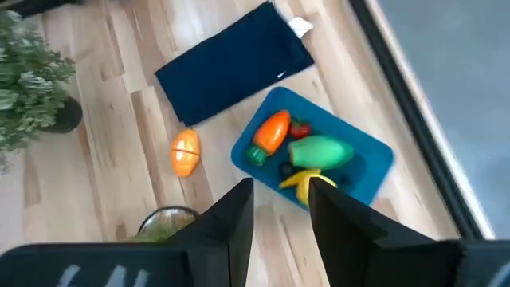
Question: If the spiky potted plant @ (40, 108) is tapped gently on its left side as the camera sees it, so it shifts a bit, are the blue tupperware @ (358, 178) and the spiky potted plant @ (40, 108) further apart or closer together afterwards?
Options: further apart | closer together
Answer: closer together

Question: Scanning upward from the bottom edge of the image, which of the blue tupperware @ (358, 178) or the spiky potted plant @ (40, 108) do you hit first?
Options: the spiky potted plant | the blue tupperware
Answer: the blue tupperware

Question: If you cut out the blue tupperware @ (358, 178) and the spiky potted plant @ (40, 108) and pasted them in a row keeping their left-to-right order, which would be leftmost, the spiky potted plant @ (40, 108) or the blue tupperware @ (358, 178)?
Options: the spiky potted plant | the blue tupperware
Answer: the spiky potted plant

Question: Tearing strips off a print of this image starting at its bottom, which of the spiky potted plant @ (40, 108) or the blue tupperware @ (358, 178) is torn away first?
Options: the blue tupperware | the spiky potted plant
Answer: the blue tupperware

